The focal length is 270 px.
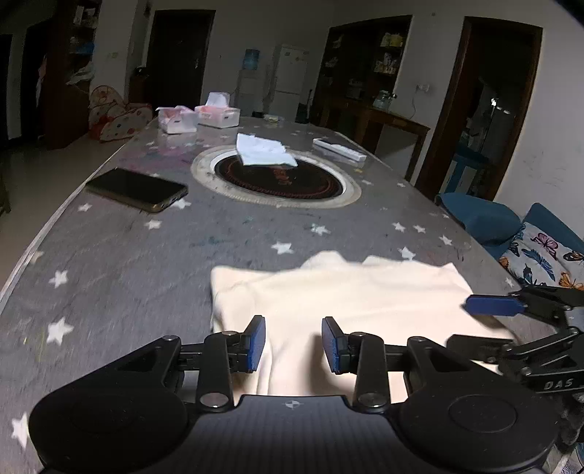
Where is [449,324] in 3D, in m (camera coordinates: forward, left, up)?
(0.213, -0.142, -0.062)

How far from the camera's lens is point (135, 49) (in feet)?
8.765

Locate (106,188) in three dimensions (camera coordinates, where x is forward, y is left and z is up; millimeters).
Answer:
(314, 270, 98)

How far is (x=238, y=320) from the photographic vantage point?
170 millimetres

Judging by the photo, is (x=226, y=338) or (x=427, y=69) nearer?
(x=226, y=338)

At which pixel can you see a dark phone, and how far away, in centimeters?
(137,190), 32.1 centimeters

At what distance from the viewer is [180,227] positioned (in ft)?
0.940

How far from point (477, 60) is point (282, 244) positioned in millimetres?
2828

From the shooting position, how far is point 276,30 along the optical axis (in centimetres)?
346.6

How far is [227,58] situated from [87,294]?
4928 millimetres

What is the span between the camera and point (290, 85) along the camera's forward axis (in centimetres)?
385.2

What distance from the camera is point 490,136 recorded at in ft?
9.297

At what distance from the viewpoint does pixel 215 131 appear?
682 mm

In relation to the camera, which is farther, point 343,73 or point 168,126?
point 343,73

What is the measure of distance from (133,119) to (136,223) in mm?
3324

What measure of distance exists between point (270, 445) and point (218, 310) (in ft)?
0.454

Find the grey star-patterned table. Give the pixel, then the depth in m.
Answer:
[146, 263], 0.231 m

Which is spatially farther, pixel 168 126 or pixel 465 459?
pixel 168 126

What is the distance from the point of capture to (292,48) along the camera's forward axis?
3.452 meters
